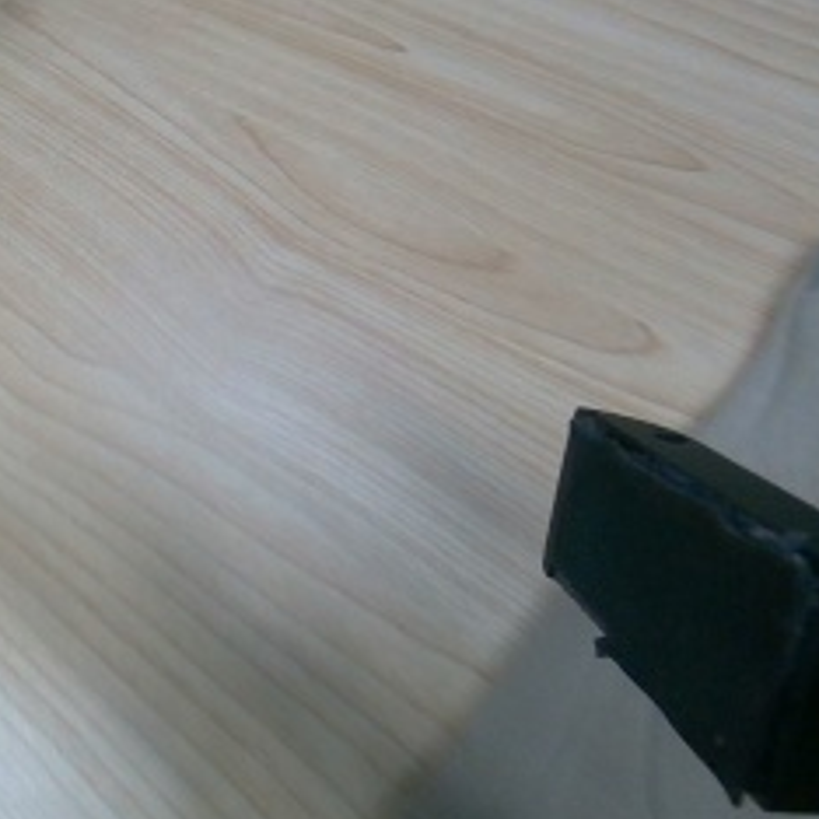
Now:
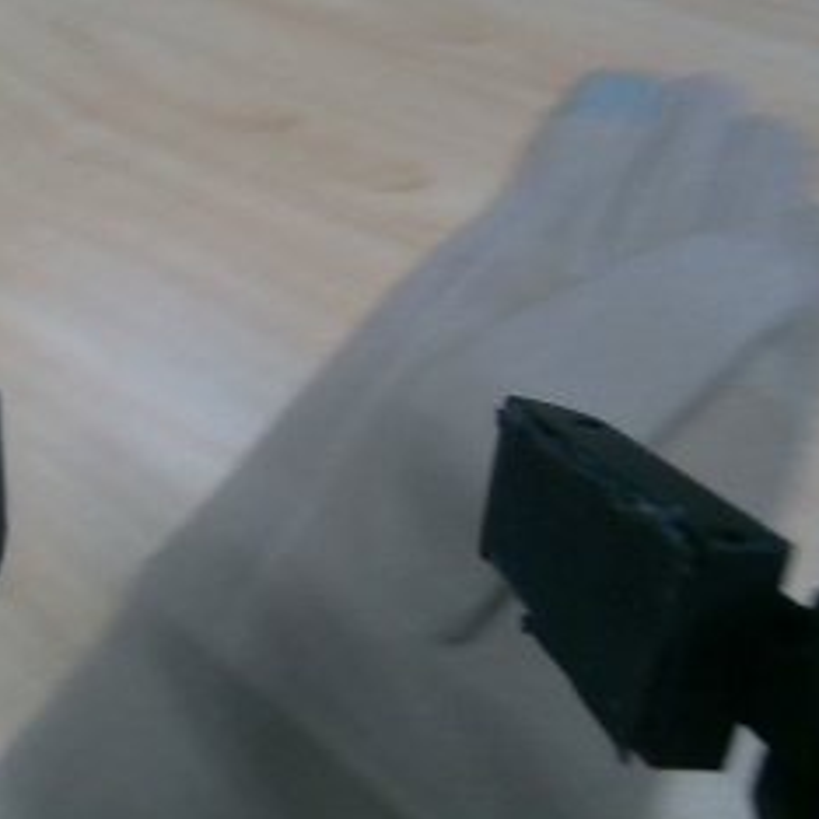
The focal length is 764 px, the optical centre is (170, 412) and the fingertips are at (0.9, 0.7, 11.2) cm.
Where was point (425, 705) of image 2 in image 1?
out of view
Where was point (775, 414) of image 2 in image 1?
out of view
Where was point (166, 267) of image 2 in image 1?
[383, 435]
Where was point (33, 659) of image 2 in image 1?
out of view
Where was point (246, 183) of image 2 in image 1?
[463, 335]
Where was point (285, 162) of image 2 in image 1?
[504, 311]
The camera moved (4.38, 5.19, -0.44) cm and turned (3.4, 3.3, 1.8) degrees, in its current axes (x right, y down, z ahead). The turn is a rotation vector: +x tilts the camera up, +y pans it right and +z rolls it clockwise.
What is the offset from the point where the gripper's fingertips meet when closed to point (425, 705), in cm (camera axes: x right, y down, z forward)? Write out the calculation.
Same point in image 1: out of view, so can't triangulate
Estimated depth ≈ 13.5 cm
Right of the camera = (x - centre x) × depth / focal length = (425 - 170) × 13.5 / 764 = 4.5 cm
Down from the camera = (y - centre y) × depth / focal length = (705 - 412) × 13.5 / 764 = 5.2 cm
From the fingertips = (right, down, depth) - fingertips = (4.5, 5.2, 13.5) - (0.9, 0.7, 11.2) = (3.6, 4.5, 2.3) cm
Is that point where the fingertips would close? no
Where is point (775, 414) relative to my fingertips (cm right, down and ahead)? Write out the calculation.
Same point in image 1: out of view, so can't triangulate
Estimated depth ≈ 15.7 cm
Right of the camera ≈ 12.6 cm
Down from the camera ≈ 0.1 cm
From the fingertips = (right, down, depth) - fingertips = (12.6, 0.1, 15.7) - (0.9, 0.7, 11.2) = (11.7, -0.6, 4.5) cm
Is that point where the fingertips would close? no
